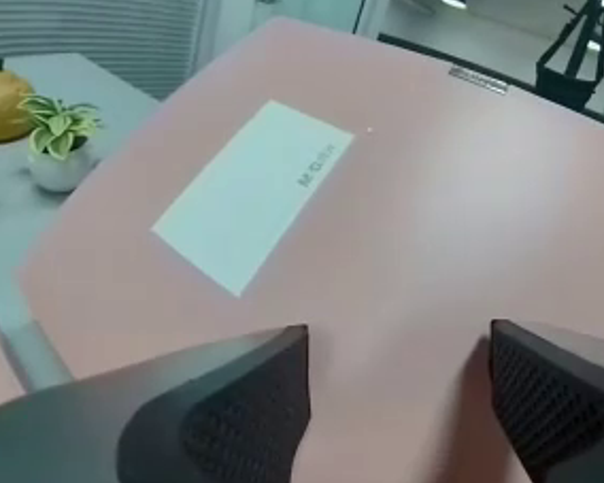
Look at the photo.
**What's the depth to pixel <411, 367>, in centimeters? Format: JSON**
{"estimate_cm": 10}

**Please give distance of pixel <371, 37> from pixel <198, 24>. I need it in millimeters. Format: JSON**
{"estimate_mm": 1031}

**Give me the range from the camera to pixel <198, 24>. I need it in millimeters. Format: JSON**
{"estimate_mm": 1031}

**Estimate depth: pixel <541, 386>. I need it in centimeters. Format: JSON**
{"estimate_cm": 6}

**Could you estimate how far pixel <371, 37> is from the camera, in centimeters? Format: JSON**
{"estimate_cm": 158}

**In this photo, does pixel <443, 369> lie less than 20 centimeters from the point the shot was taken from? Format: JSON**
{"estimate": true}

